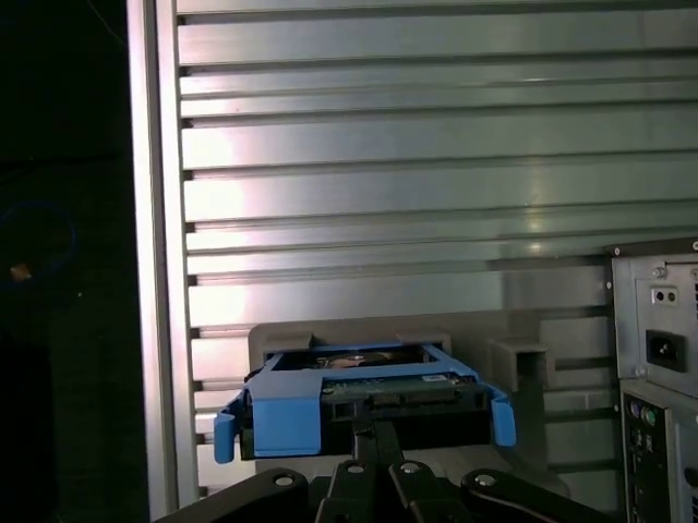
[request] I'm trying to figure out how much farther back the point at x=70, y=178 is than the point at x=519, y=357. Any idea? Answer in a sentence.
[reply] It's 80.1 centimeters farther away.
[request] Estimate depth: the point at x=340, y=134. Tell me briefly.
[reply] Depth: 32.8 centimeters.
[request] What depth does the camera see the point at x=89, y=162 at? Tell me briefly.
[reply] Roughly 111.2 centimeters from the viewpoint.
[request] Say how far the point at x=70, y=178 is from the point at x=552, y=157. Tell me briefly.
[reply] ~118.7 centimeters
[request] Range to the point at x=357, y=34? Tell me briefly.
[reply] Around 32.9 centimeters.
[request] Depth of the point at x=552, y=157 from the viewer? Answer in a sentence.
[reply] The depth is 33.3 centimeters.
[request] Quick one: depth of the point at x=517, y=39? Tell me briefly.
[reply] Close to 33.2 centimeters.
